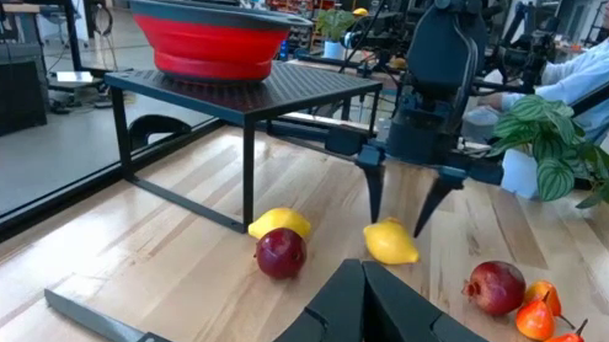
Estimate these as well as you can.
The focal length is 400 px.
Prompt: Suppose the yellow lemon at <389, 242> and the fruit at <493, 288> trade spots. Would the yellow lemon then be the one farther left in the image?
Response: No

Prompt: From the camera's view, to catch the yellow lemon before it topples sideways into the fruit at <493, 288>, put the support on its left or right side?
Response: Right

